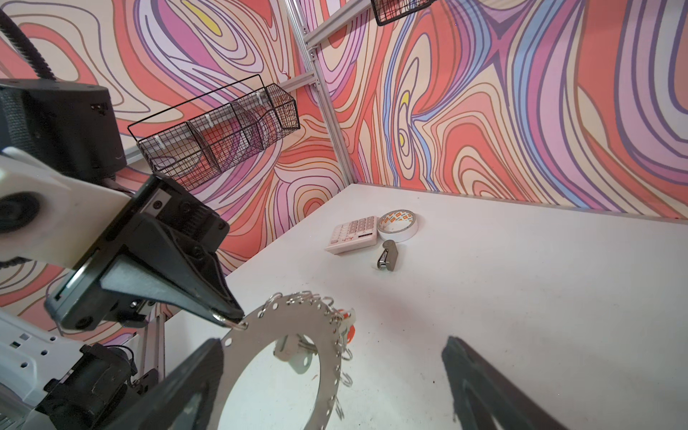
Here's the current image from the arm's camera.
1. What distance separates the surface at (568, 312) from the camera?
30.0 centimetres
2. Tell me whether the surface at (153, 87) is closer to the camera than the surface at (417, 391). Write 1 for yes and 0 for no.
0
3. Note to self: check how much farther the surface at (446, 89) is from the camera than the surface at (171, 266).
39.0 centimetres
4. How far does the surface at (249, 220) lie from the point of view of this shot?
76.7 centimetres
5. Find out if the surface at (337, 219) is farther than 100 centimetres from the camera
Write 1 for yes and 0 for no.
0
